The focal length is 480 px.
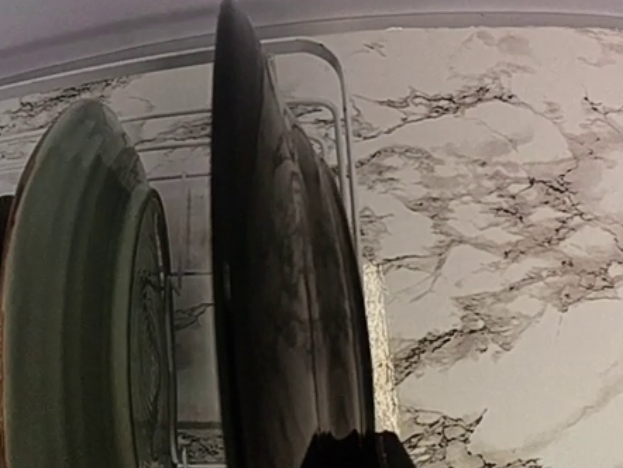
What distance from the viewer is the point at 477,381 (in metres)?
0.26

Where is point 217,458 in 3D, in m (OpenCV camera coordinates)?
(-0.056, 0.133, 0.257)

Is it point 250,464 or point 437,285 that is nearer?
point 250,464

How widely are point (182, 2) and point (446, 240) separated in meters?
0.26

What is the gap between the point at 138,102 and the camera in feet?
1.08

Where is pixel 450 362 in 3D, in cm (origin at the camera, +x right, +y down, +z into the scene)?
(8.1, 7.7, 26.6)

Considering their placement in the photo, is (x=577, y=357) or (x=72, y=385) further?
(x=577, y=357)

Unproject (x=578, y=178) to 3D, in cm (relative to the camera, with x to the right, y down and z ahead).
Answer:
(18.6, -3.7, 29.3)

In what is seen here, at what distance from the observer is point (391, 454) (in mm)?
83

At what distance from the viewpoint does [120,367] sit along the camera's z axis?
0.375ft

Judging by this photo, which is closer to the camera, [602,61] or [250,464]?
[250,464]

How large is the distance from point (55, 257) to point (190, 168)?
0.713 feet

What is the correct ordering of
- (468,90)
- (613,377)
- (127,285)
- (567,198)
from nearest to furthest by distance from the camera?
1. (127,285)
2. (613,377)
3. (567,198)
4. (468,90)

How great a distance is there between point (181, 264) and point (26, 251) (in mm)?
204

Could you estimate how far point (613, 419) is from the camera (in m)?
0.25

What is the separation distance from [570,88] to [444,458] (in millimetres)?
278

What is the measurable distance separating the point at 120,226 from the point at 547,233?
258 millimetres

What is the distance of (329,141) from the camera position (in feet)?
1.02

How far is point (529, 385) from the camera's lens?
258mm

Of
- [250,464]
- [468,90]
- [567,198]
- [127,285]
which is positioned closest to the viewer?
[250,464]

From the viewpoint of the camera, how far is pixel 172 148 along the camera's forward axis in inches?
12.40

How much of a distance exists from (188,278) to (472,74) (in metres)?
0.24

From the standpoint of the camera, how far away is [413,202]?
0.969 ft
